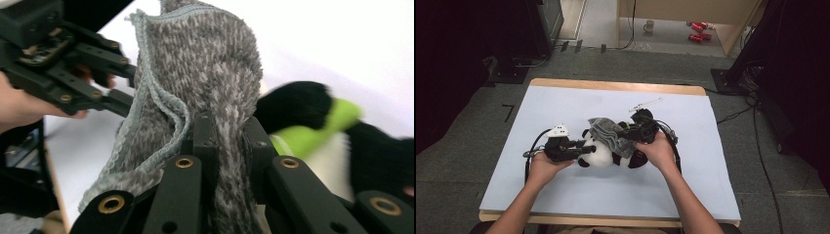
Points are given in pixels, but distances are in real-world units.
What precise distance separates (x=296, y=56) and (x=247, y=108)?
17.8 centimetres

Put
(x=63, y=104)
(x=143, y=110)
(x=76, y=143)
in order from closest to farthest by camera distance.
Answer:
(x=143, y=110)
(x=63, y=104)
(x=76, y=143)

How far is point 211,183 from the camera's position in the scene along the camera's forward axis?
0.260 ft

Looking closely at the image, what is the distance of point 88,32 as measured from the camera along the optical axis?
0.657 ft

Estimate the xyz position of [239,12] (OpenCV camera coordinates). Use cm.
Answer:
(4.8, -15.3, 30.8)

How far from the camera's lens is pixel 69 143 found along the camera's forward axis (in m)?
0.32

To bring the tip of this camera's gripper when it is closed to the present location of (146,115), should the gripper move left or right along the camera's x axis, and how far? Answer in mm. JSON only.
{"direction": "left", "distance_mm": 44}

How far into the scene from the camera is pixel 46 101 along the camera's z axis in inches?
7.21

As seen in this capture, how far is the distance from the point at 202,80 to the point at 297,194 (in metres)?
0.09

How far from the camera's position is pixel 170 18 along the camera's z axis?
0.531 feet

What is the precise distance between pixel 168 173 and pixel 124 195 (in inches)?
0.56

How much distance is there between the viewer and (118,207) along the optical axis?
2.20 inches

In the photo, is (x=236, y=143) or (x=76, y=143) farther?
(x=76, y=143)

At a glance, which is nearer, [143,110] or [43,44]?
[143,110]

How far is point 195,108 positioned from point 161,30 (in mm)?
78

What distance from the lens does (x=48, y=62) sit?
0.572ft

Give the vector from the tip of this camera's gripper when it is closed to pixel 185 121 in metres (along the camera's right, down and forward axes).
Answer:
(-0.020, -0.004, 0.000)

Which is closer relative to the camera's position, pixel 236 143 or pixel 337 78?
pixel 236 143

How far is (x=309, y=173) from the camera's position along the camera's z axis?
67mm

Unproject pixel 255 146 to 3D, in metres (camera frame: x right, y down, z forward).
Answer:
(0.018, 0.011, 0.078)

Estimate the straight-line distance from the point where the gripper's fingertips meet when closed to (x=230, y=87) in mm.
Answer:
23

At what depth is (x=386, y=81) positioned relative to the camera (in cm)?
20.2

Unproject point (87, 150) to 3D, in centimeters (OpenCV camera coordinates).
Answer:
(-17.1, 4.9, 30.3)

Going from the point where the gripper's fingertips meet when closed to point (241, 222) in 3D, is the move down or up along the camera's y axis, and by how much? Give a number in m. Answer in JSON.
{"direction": "down", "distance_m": 0.033}

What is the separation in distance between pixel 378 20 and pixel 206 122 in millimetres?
253

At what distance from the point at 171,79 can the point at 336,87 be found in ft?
0.57

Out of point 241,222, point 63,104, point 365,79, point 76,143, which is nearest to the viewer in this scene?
point 241,222
